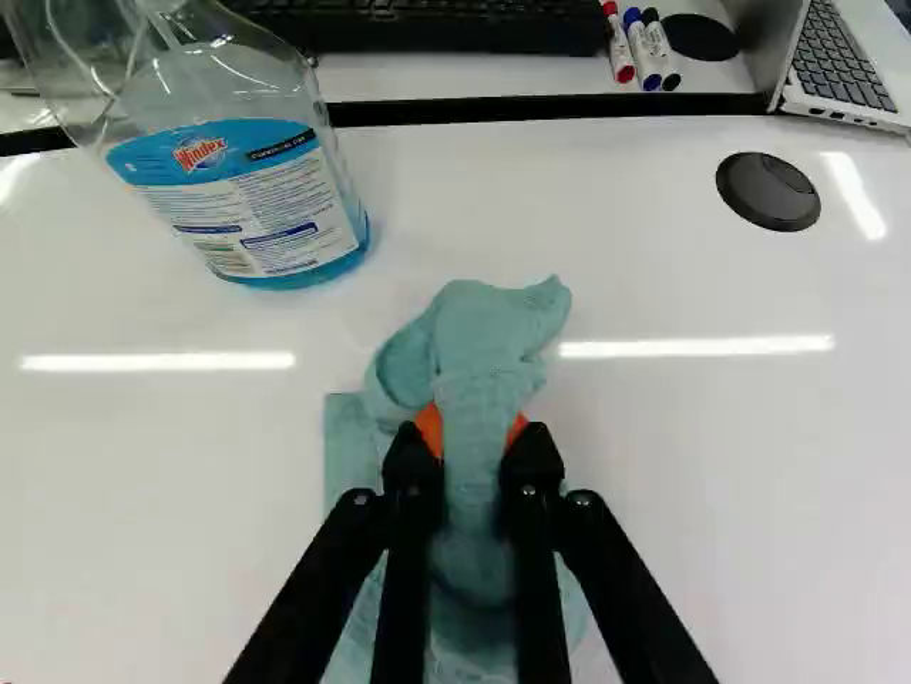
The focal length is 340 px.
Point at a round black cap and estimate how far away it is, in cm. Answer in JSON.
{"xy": [770, 191], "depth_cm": 28.6}
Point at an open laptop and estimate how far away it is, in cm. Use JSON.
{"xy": [841, 63], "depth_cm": 33.0}
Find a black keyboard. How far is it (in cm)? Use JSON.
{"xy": [427, 22], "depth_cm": 31.9}
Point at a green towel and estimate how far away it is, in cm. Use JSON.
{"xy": [491, 342], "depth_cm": 16.1}
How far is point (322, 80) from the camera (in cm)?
32.9
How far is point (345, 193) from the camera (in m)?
0.206
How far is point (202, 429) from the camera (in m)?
0.207
